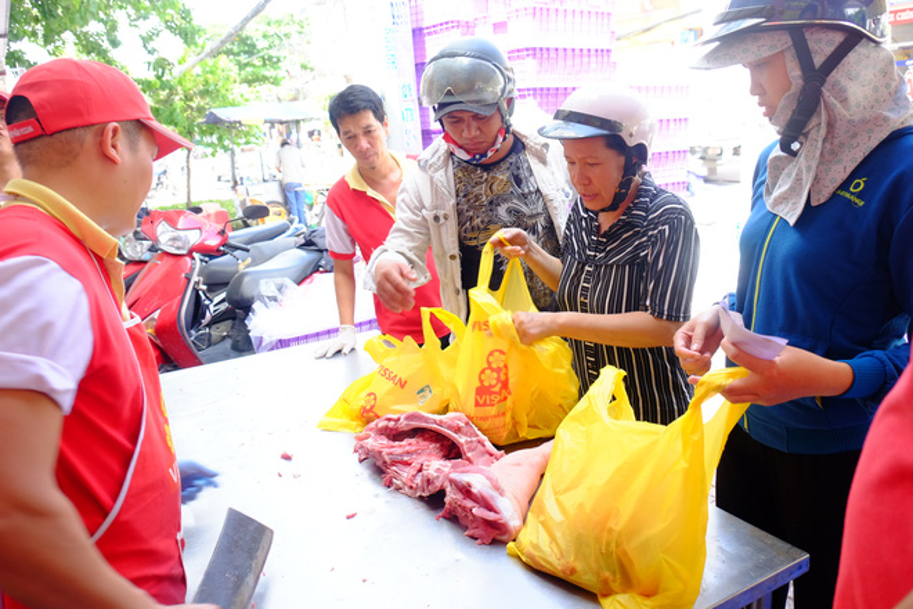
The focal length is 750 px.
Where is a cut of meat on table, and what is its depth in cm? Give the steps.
Position in the image: (422, 449)
Opposite edges: (354, 450), (501, 451)
Span in the image = sqrt((501 - 354)**2 + (451 - 450)**2) = 147 px
True span ~ 31.2 cm
Depth = focal length * true span / span in the image = 750 * 31.2 / 147 = 159.2 cm
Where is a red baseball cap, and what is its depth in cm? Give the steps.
Position in the image: (85, 101)
Opposite edges: (13, 87), (192, 144)
Span in the image = sqrt((192 - 13)**2 + (144 - 87)**2) = 188 px
True span ~ 29.4 cm
Depth = focal length * true span / span in the image = 750 * 29.4 / 188 = 117.3 cm
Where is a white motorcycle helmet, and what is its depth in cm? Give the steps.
Position in the image: (605, 123)
Opposite edges: (572, 93), (646, 162)
Span in the image = sqrt((646 - 572)**2 + (162 - 93)**2) = 101 px
True span ~ 21.2 cm
Depth = focal length * true span / span in the image = 750 * 21.2 / 101 = 157.4 cm
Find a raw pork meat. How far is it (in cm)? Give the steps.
Position in the image: (455, 469)
Opposite edges: (364, 429), (529, 501)
Span in the image = sqrt((529 - 364)**2 + (501 - 429)**2) = 180 px
True span ~ 36.4 cm
Depth = focal length * true span / span in the image = 750 * 36.4 / 180 = 151.7 cm
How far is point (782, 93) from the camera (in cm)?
138.5
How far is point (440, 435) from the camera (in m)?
1.622
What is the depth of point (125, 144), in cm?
121.3
